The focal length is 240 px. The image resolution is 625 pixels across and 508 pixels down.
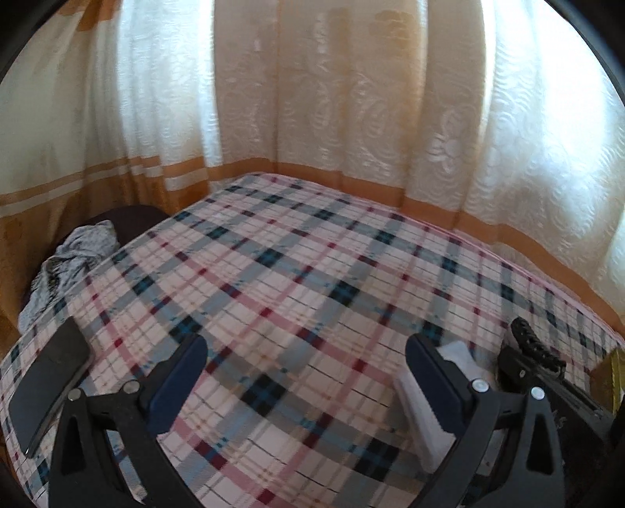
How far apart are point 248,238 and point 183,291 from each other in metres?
0.10

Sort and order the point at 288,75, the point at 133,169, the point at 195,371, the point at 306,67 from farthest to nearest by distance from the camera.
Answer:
1. the point at 133,169
2. the point at 288,75
3. the point at 306,67
4. the point at 195,371

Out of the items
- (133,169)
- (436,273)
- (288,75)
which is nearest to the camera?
(436,273)

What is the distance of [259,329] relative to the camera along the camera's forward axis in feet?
0.57

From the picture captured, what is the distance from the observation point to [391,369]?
0.15 meters

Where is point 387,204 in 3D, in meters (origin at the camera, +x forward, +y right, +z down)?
(0.327, 0.120, -0.093)

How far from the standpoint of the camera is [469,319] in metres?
0.18

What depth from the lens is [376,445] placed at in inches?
4.34

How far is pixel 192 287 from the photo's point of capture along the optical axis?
20.2cm

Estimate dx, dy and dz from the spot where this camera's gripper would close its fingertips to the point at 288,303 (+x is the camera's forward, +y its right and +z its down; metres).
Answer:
(0.064, -0.014, -0.005)

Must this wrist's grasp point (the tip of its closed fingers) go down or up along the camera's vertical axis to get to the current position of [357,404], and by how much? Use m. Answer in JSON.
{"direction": "down", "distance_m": 0.052}

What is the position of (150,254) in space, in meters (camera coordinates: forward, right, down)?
(0.236, -0.181, -0.015)

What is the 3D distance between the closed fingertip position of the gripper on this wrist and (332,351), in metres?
0.04

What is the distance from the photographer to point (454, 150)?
22.5cm

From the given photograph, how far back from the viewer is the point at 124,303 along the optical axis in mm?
181

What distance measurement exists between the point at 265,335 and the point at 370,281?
0.11m

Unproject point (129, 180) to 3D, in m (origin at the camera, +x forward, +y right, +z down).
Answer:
(0.688, -0.674, -0.334)

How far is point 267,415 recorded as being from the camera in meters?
0.12

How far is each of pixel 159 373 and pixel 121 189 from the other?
103.8 centimetres

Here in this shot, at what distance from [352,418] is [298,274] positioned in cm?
13.4

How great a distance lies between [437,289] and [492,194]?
0.515 ft

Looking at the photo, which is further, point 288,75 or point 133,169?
point 133,169

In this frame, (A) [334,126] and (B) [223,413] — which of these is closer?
(B) [223,413]

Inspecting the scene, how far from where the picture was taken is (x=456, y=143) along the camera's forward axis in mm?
217

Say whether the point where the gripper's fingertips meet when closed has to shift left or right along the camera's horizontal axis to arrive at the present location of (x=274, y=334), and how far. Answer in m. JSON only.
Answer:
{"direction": "left", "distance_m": 0.023}

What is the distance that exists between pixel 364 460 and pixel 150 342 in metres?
0.18

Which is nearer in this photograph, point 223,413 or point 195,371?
point 195,371
